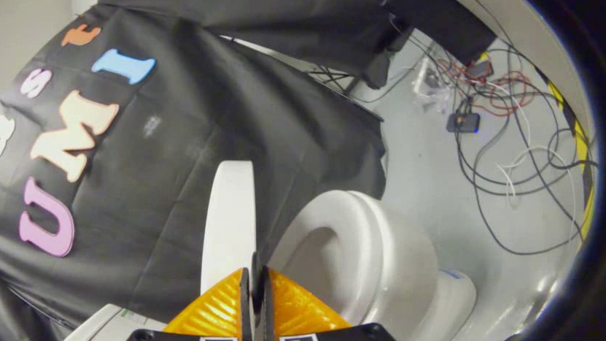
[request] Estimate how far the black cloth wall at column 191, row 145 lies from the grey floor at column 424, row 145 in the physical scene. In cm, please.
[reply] About 81.6 cm.
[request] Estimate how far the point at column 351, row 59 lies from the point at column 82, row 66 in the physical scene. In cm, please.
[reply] About 127.5 cm.
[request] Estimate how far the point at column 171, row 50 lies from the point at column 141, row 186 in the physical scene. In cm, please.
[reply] About 68.3 cm.
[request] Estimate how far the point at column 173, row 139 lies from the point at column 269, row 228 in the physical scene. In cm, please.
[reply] About 50.2 cm.
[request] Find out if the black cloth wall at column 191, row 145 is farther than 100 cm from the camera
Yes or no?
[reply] no
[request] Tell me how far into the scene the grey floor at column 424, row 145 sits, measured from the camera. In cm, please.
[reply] 75.2 cm.
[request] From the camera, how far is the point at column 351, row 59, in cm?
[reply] Roughly 105.5 cm.
